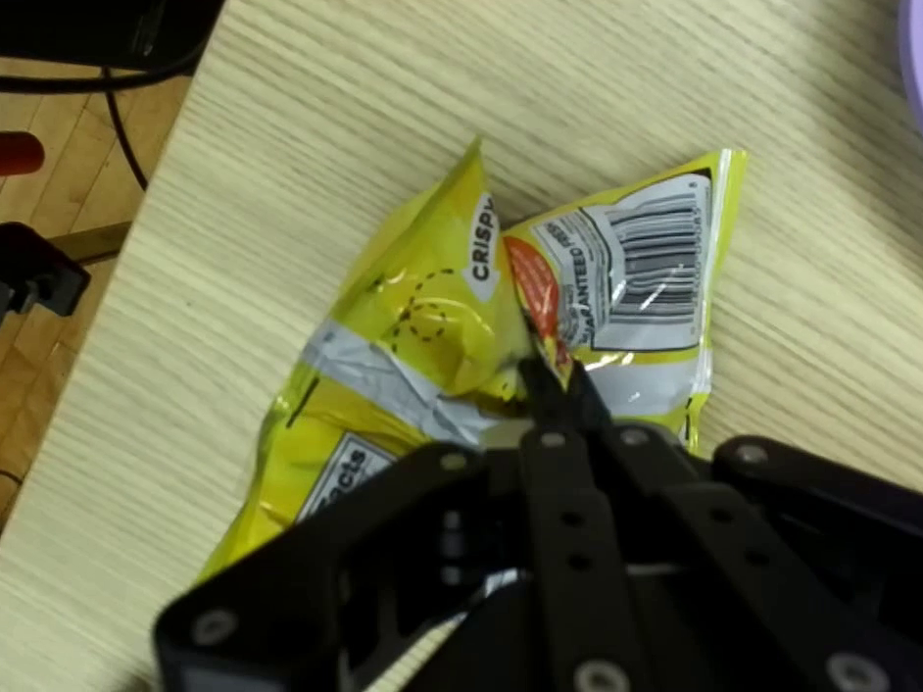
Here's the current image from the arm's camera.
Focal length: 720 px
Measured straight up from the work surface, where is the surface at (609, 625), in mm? The surface at (609, 625) is 142 mm above the work surface.
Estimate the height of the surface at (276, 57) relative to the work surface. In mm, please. Measured up from the work surface, the surface at (276, 57) is at 0 mm.
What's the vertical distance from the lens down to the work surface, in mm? The camera is 209 mm above the work surface.
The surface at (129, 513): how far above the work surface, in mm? Measured up from the work surface, the surface at (129, 513) is at 0 mm.
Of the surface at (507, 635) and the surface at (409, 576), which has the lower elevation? Of the surface at (507, 635) and the surface at (409, 576), the surface at (409, 576) is lower.
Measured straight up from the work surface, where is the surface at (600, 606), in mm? Relative to the work surface, the height of the surface at (600, 606) is 139 mm.
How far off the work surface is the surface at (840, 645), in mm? Measured up from the work surface, the surface at (840, 645) is at 142 mm.
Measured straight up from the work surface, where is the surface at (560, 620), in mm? Relative to the work surface, the height of the surface at (560, 620) is 142 mm.
